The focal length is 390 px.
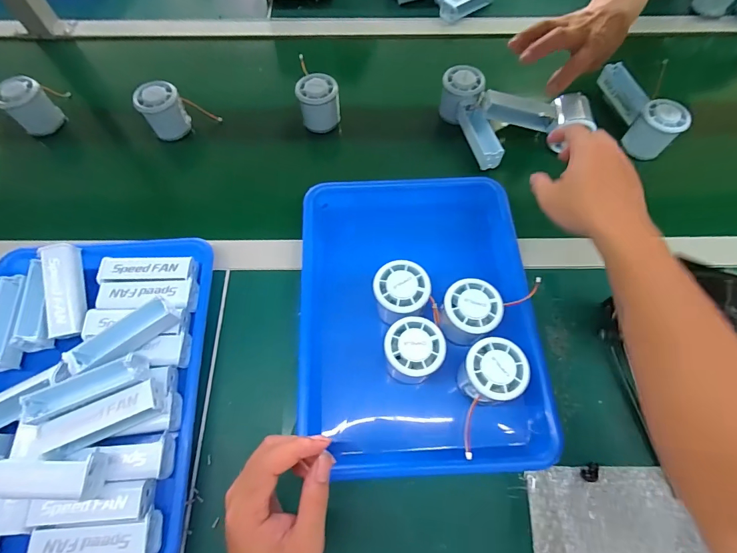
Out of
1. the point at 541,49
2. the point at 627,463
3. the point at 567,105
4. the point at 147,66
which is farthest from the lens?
the point at 147,66

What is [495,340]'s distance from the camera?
37.3cm

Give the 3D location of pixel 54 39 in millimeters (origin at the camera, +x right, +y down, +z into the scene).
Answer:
(-553, -418, 681)

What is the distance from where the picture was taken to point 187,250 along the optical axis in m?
0.45

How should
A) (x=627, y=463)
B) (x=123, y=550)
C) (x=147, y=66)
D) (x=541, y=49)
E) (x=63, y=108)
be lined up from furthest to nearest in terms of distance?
(x=147, y=66)
(x=63, y=108)
(x=541, y=49)
(x=627, y=463)
(x=123, y=550)

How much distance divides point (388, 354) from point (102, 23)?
79.0 cm

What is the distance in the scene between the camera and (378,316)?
448 millimetres

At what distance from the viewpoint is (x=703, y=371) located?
0.27 meters

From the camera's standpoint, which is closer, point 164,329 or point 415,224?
point 164,329

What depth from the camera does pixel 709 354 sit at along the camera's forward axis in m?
0.27

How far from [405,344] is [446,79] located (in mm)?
390

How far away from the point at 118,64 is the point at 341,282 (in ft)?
2.15

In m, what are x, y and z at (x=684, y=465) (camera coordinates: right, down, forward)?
(0.224, 0.134, 0.274)

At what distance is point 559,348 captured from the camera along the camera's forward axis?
42.3cm

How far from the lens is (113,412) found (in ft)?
1.16

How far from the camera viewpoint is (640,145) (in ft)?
1.75

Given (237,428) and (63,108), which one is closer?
(237,428)

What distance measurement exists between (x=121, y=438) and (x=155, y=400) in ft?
0.19

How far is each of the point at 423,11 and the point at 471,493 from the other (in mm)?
777

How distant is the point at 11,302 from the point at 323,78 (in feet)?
1.52

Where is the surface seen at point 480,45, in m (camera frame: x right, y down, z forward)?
(0.207, -0.425, 0.710)

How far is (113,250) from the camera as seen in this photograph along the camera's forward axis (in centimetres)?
45.3

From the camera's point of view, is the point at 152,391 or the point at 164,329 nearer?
the point at 152,391
